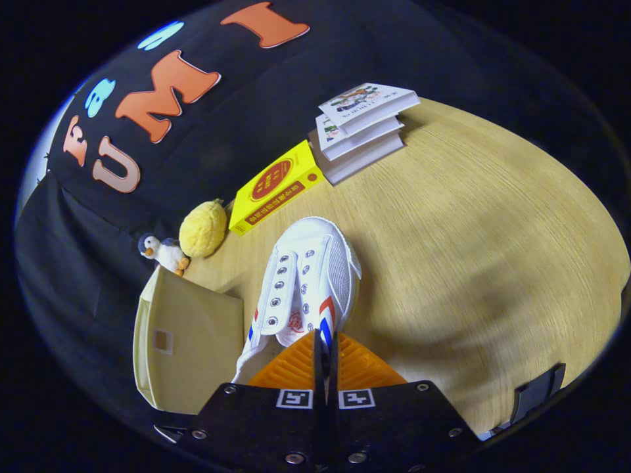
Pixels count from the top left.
the cream storage box at (187, 341) depth (from camera) (millimeters) = 223
the white canvas shoe at (309, 282)/the yellow plush ball at (203, 228) farther from lens = yellow plush ball
real distance the cream storage box at (187, 341) to the wooden table at (476, 249) (millimeters) = 370
deeper of the yellow book at (274, 187) and the wooden table at (476, 249) = yellow book
3D distance between the yellow book at (274, 187) and the yellow plush ball at (203, 228) (millimeters) = 239
